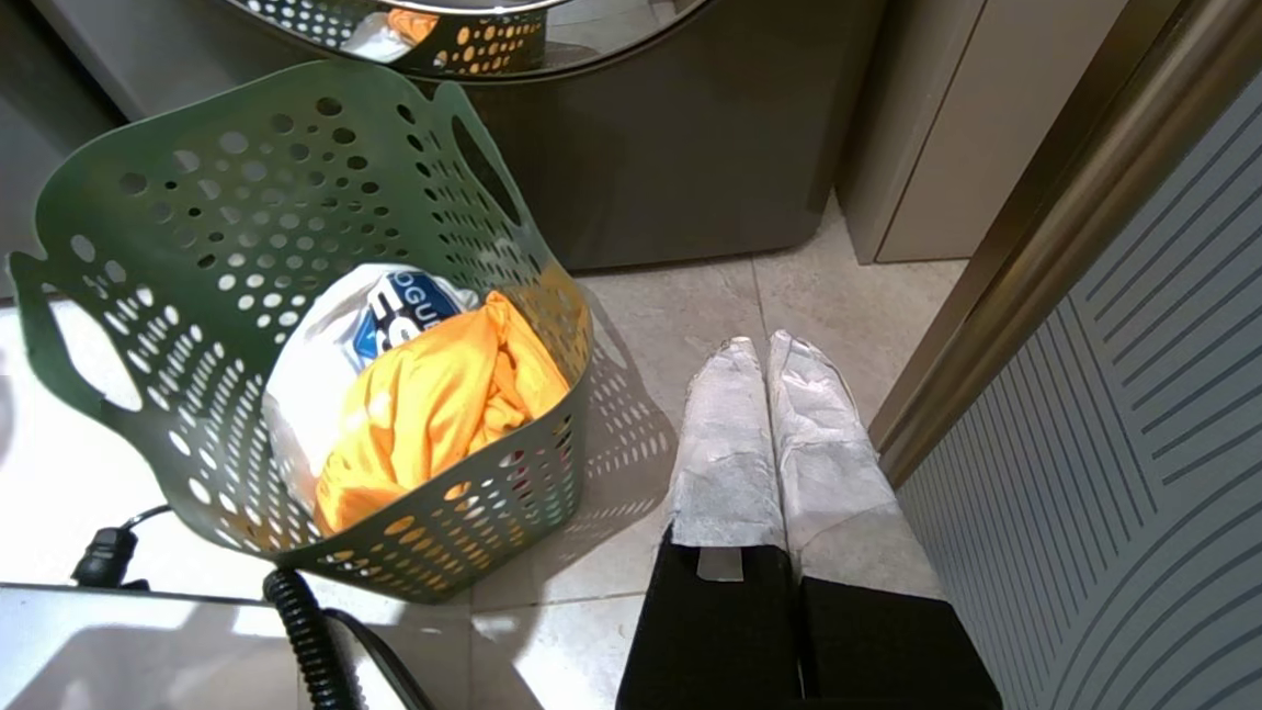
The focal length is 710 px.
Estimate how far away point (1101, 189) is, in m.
0.198
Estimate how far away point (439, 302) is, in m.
0.666
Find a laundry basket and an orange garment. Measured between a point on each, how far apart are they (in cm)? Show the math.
Laundry basket: at (319, 173), depth ≈ 63.1 cm
Orange garment: at (461, 385), depth ≈ 60.4 cm
Gap across the image ≈ 23.4 cm
Depth gap = 63.1 - 60.4 = 2.7 cm
Straight-line distance = sqrt(gap across the image^2 + depth gap^2) = sqrt(23.4^2 + 2.7^2) = 23.6 cm
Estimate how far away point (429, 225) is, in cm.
70.3
